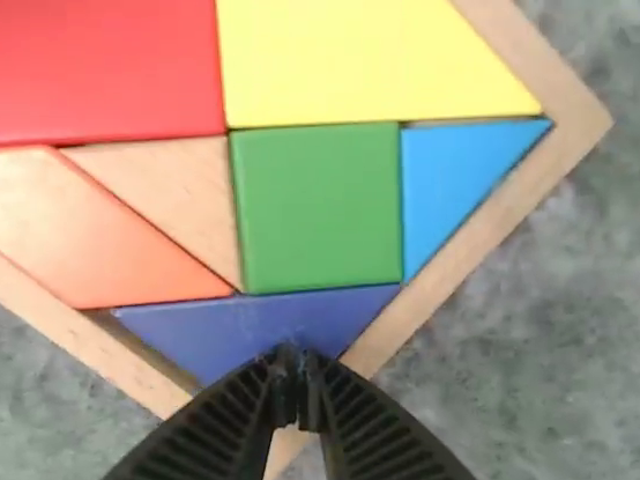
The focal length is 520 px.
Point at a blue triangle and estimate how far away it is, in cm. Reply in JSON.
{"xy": [455, 164], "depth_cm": 11.6}
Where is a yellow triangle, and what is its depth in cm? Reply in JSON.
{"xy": [304, 60], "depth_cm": 10.6}
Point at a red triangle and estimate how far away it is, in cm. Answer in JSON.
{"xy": [54, 72], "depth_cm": 10.4}
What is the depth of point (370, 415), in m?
0.103
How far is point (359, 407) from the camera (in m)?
0.106
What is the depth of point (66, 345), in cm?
11.7
